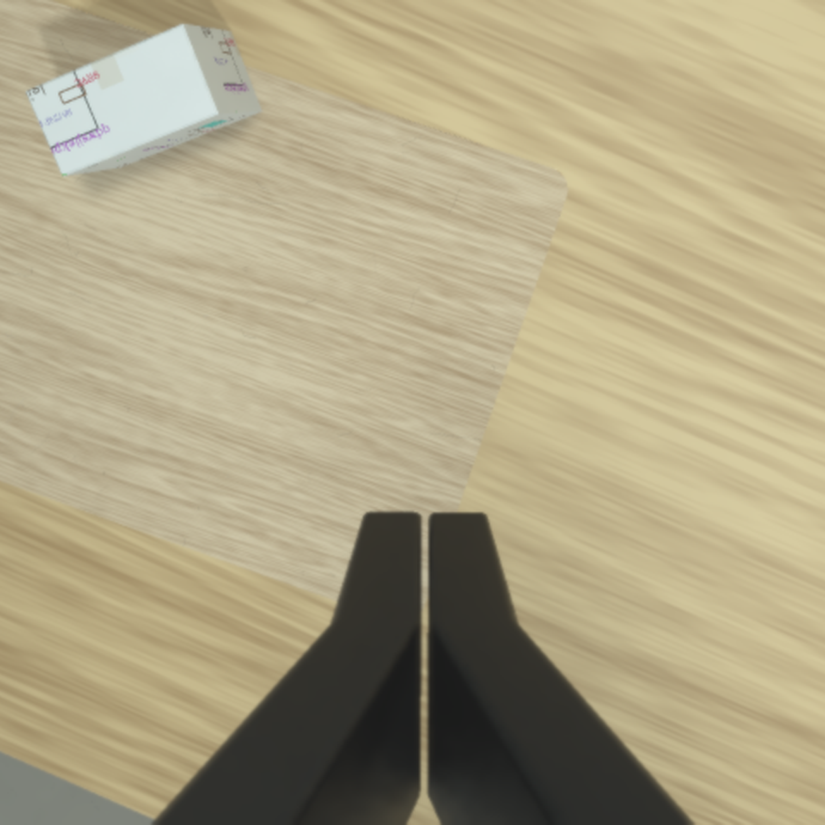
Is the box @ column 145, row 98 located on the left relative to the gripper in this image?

Yes.

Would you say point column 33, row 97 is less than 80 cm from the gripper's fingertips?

Yes.

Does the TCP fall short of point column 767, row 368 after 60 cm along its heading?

No.

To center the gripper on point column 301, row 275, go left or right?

From what I can see, left.

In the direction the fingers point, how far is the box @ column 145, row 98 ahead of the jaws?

Approx. 0.282 m.

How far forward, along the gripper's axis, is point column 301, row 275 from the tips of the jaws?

0.319 m or so.

